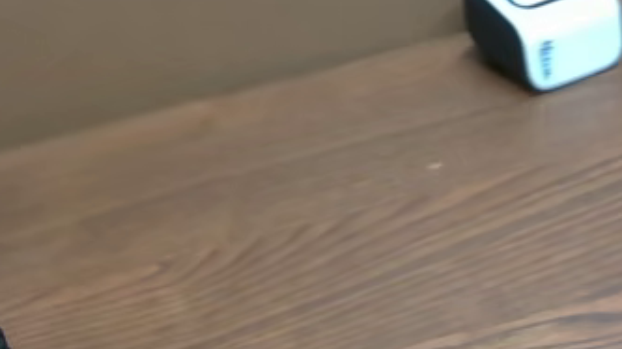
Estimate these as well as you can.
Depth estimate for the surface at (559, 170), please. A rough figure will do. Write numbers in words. thirty-nine centimetres
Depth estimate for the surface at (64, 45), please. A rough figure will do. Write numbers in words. sixty-one centimetres
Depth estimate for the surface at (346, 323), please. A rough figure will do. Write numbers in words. thirty-three centimetres
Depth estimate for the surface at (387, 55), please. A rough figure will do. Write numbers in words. sixty-one centimetres
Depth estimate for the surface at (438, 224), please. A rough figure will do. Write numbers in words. thirty-eight centimetres
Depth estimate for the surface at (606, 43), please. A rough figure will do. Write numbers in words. forty-seven centimetres
